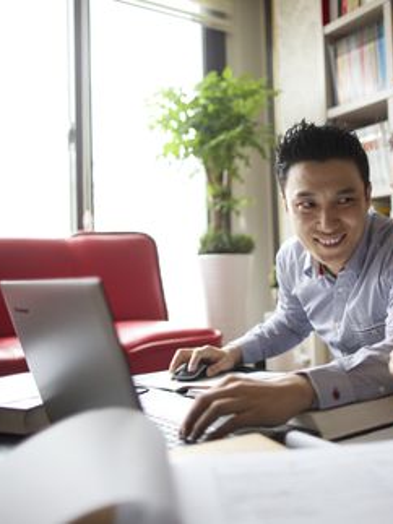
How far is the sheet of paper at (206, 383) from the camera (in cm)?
101.5
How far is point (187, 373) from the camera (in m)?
1.065
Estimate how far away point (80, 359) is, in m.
0.566
